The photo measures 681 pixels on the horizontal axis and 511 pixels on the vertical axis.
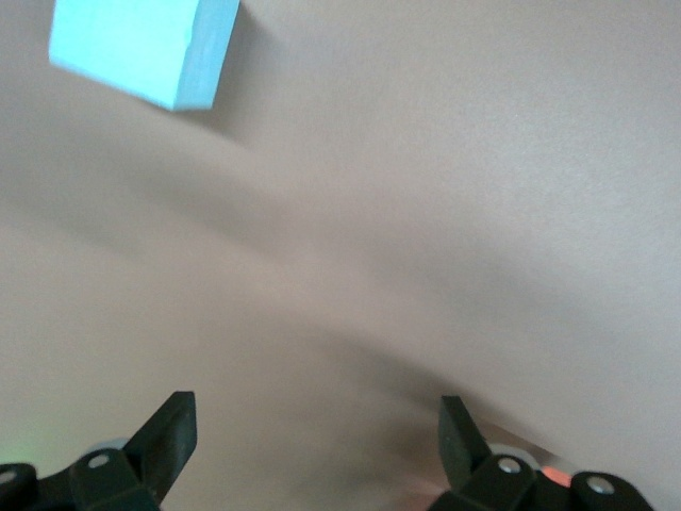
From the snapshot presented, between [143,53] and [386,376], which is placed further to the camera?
[386,376]

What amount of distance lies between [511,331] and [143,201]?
10.83 inches

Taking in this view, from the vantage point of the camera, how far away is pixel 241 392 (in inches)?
12.76

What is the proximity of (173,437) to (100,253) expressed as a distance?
197 mm

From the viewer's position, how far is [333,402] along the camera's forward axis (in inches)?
12.93

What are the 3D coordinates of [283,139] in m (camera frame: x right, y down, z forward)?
(-0.037, -0.074, 0.256)

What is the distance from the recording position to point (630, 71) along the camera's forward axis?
0.244m

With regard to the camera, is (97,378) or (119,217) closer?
(119,217)

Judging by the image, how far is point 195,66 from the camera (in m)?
0.203

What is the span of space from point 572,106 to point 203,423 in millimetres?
351

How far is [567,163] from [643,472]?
0.291 meters

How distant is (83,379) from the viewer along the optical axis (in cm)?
31.8

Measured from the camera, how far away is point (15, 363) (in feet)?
1.024

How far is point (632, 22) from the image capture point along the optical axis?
0.771 ft

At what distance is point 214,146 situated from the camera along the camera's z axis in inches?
10.10

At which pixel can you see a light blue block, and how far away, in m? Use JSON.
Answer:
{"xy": [144, 48], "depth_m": 0.185}

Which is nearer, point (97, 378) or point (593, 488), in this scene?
point (593, 488)

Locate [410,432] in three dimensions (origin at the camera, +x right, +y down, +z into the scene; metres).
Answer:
(0.055, 0.143, 0.341)
